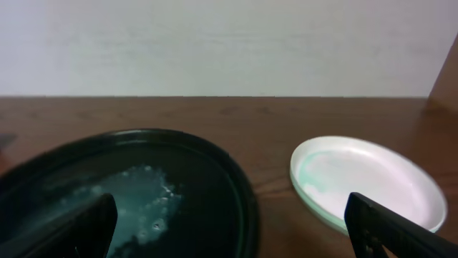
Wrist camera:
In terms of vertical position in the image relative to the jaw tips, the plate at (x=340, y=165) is further up.
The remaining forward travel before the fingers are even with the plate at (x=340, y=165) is 9.3 in.
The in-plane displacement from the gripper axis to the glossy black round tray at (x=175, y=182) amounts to 3.0 in to the left and 5.6 in down.
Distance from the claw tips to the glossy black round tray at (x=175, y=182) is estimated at 10.2 in.
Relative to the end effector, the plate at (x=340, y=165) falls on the right.
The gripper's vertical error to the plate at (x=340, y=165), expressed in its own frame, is 5.2 in down.
